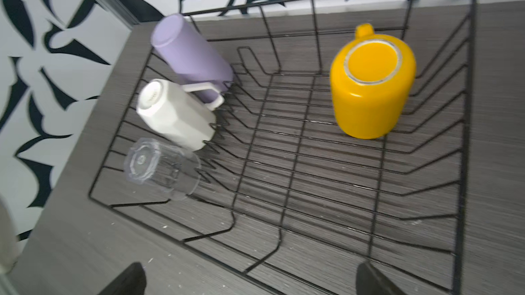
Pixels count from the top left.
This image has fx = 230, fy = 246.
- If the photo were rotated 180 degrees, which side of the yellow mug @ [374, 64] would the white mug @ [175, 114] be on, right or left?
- Right
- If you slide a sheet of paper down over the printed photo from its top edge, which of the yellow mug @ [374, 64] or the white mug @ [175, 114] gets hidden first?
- The yellow mug
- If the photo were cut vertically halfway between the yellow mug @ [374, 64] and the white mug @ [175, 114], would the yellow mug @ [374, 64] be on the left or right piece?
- Right
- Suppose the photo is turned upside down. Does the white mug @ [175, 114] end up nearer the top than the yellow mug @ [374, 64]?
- Yes
